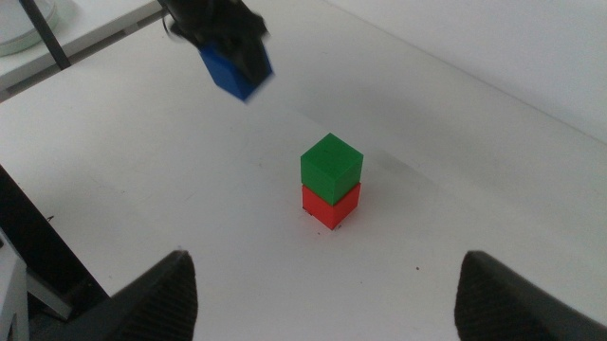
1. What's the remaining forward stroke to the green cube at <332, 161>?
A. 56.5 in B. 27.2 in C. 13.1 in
C
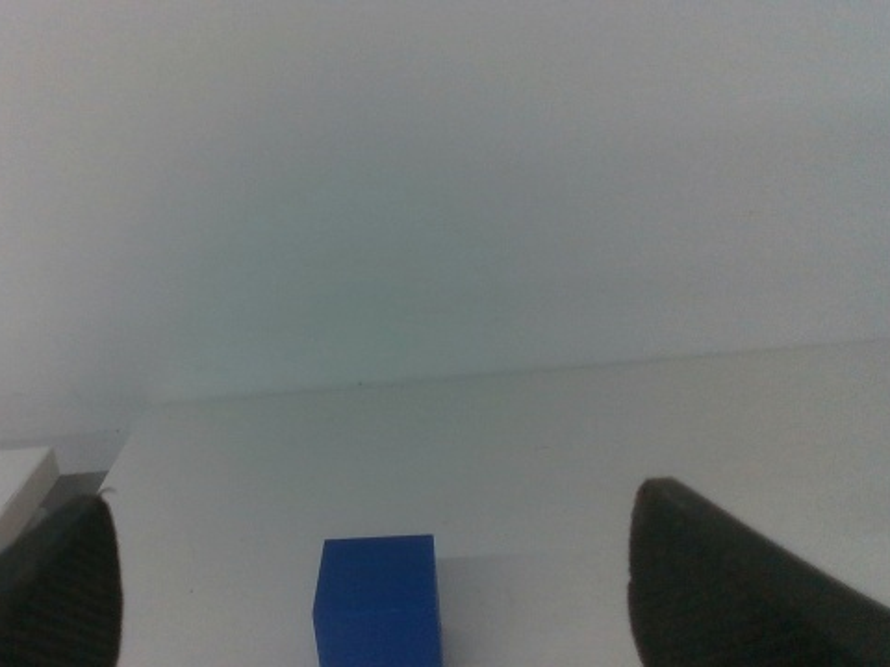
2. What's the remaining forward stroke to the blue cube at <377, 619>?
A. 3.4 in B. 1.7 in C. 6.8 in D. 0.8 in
C
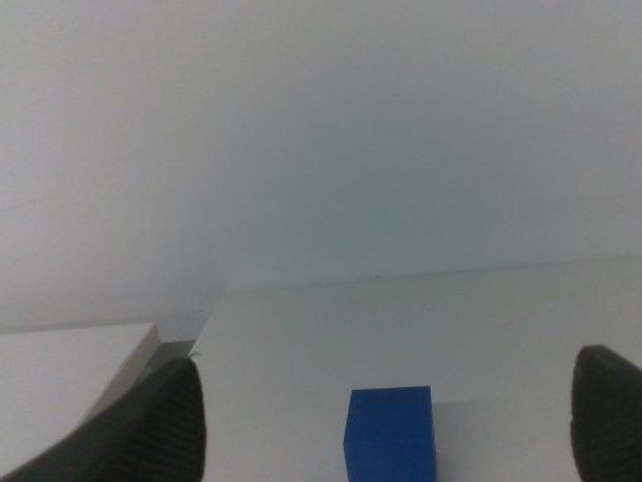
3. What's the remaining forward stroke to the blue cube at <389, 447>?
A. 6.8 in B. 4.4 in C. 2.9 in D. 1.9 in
A
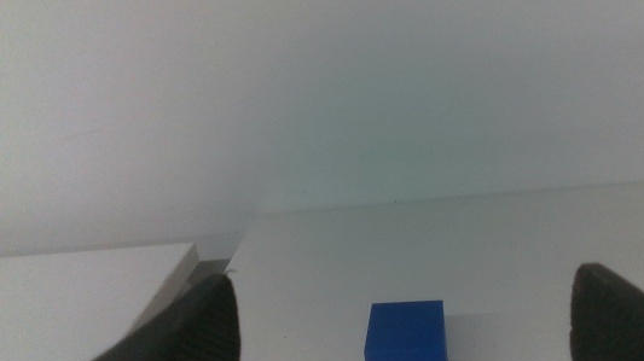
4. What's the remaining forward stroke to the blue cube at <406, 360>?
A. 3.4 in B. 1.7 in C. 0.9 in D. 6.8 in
D
